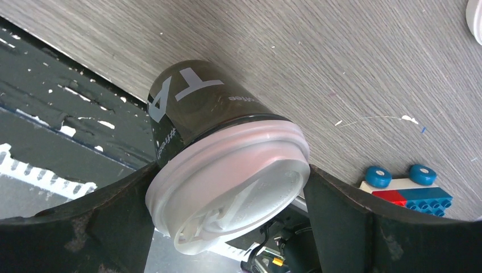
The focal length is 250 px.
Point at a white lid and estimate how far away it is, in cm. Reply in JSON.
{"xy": [233, 179], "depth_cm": 9.4}
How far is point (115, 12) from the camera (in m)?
0.180
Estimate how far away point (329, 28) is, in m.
0.212
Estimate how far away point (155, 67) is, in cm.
20.4
